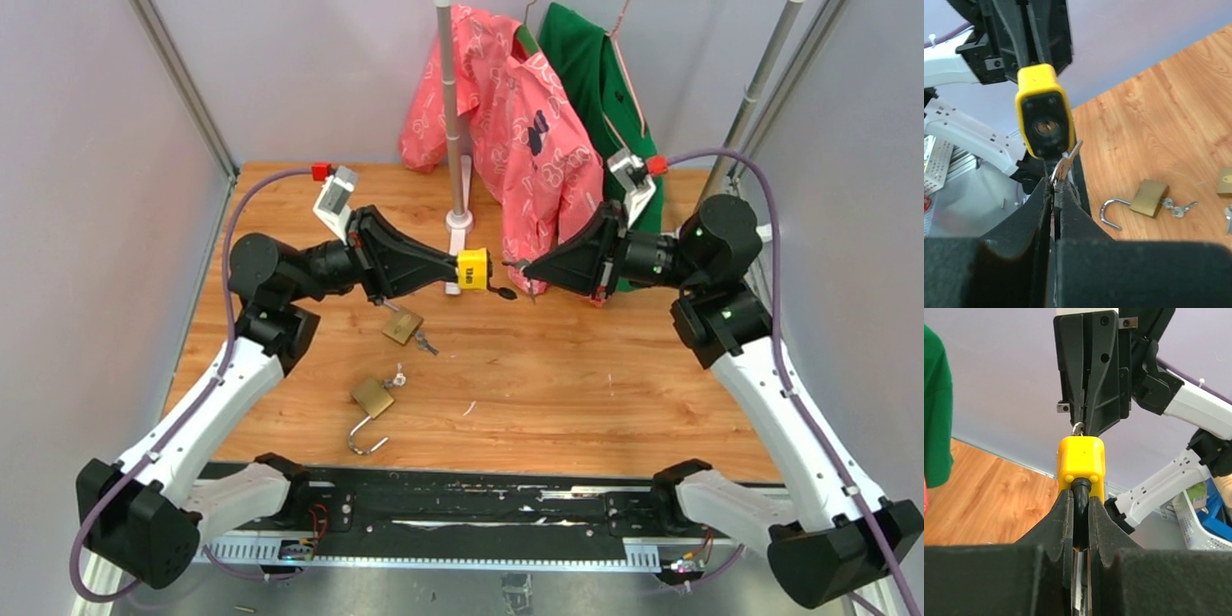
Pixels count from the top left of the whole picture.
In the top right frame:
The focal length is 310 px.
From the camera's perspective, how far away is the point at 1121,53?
2.709 ft

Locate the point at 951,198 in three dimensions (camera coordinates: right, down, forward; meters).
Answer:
(-0.377, 0.131, 0.918)

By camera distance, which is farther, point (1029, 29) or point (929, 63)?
point (929, 63)

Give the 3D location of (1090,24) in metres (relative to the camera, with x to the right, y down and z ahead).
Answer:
(0.030, -0.321, 0.762)

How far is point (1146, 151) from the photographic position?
0.657 m

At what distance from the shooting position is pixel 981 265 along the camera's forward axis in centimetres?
3.8

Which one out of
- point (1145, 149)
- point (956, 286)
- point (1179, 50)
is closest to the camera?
point (956, 286)

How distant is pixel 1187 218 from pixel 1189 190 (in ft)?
0.176

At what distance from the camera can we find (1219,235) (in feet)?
1.591

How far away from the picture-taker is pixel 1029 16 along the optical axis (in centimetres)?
22.0

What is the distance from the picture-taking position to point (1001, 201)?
2.602 feet

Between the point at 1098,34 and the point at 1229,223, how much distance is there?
0.537m

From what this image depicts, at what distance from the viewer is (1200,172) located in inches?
22.25

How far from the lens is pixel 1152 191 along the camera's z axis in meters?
0.571

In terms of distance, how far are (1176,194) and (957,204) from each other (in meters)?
0.616

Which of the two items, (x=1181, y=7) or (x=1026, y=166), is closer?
(x=1026, y=166)

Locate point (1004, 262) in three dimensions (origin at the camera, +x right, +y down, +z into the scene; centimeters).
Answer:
(-1.0, 1.5, 4.3)

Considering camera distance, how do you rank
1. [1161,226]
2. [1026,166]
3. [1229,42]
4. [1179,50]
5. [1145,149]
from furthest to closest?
[1179,50] → [1229,42] → [1145,149] → [1026,166] → [1161,226]

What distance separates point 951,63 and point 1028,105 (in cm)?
28.1

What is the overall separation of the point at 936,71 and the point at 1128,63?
56.3cm

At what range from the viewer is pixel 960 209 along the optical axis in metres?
0.862

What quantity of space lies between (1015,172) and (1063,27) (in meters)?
0.379

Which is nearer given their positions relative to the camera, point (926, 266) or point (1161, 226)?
point (926, 266)
